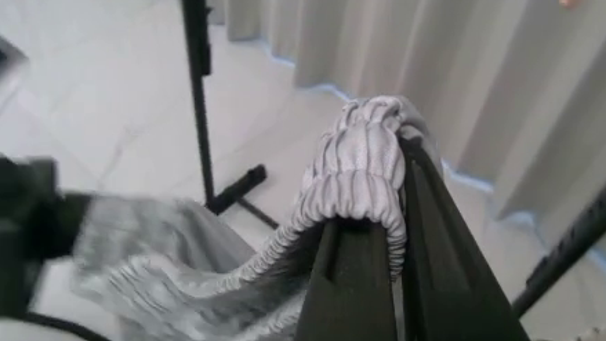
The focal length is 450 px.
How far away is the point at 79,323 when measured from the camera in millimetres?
996

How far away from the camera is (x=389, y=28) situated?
1.311m

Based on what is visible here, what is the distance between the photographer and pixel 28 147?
4.410ft

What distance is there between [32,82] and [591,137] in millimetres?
1671

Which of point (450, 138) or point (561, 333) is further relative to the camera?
point (450, 138)

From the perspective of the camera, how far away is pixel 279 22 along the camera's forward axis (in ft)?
5.368

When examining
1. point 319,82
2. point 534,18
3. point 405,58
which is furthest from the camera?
point 319,82

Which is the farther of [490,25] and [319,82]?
[319,82]

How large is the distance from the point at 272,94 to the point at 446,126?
61.5cm

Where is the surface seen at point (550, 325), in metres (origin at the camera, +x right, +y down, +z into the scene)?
(0.621, 0.389, 1.067)

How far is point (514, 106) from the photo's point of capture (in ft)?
3.775

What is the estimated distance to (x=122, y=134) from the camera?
1399 millimetres

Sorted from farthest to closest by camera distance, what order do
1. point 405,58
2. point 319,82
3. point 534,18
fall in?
point 319,82
point 405,58
point 534,18

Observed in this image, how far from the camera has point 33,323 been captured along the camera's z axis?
0.985 meters

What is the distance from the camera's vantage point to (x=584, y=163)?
105.0 cm

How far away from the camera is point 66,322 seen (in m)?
0.988

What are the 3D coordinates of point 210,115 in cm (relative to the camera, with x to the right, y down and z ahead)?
(-29.5, -18.0, 148.6)

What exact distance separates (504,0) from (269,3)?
87.6 centimetres

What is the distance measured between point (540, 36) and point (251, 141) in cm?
86.7

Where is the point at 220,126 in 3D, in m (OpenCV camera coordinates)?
(-0.259, -0.142, 1.458)

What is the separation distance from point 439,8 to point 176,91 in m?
0.900

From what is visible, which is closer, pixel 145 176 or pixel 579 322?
pixel 579 322

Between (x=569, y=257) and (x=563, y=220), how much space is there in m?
0.684
